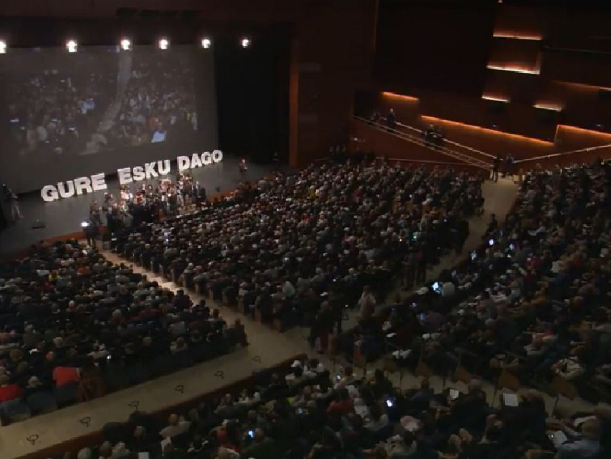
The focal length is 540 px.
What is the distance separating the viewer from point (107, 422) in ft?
25.6

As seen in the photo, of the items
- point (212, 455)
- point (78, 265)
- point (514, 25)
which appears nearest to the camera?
point (212, 455)

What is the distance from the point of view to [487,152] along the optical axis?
75.2ft

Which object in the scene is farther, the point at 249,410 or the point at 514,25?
the point at 514,25

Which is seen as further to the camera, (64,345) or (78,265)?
(78,265)

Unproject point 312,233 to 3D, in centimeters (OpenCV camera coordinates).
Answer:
(18, 10, 1405)

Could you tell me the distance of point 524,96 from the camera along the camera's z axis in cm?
2149

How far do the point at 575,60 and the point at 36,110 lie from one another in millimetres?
19383

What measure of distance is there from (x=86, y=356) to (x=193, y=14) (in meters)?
13.6

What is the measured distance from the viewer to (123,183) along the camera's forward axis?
828 inches

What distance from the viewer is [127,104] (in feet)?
68.3

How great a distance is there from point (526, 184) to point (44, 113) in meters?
16.2

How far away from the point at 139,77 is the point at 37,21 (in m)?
5.15

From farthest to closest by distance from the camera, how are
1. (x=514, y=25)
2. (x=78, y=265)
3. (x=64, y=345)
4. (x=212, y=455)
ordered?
(x=514, y=25), (x=78, y=265), (x=64, y=345), (x=212, y=455)

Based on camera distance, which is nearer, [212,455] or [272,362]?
[212,455]

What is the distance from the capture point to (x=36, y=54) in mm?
17936

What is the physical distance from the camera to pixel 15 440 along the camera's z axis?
315 inches

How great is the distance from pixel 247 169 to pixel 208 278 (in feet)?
37.5

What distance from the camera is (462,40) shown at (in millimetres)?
22835

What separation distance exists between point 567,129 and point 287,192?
10858 millimetres

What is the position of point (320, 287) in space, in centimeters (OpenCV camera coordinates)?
(31, 121, 1116)

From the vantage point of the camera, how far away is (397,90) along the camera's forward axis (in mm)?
24725

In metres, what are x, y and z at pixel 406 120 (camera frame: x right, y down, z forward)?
(4.79, -5.17, 25.58)
